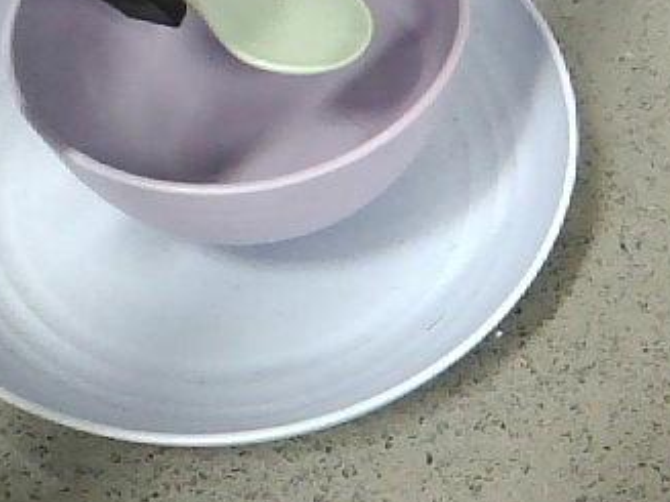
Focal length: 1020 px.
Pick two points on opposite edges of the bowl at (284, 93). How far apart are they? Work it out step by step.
Actual size ≈ 11.4 cm
Edges: (17, 93), (443, 93)
Size in the image = 443 - 17 = 426 px
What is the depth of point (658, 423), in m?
0.300
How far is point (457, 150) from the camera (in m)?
0.331
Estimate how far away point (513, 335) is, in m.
0.314
